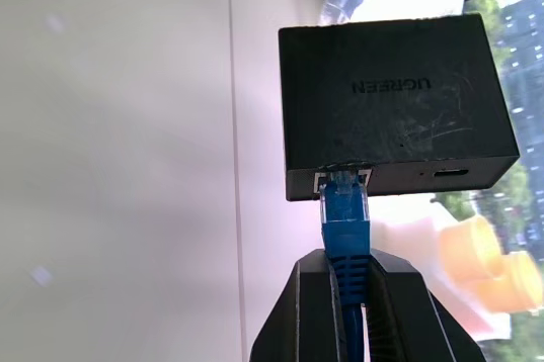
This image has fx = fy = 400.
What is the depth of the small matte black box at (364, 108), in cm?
9.6
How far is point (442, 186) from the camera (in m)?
0.102
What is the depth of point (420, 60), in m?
0.099
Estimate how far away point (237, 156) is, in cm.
25.3
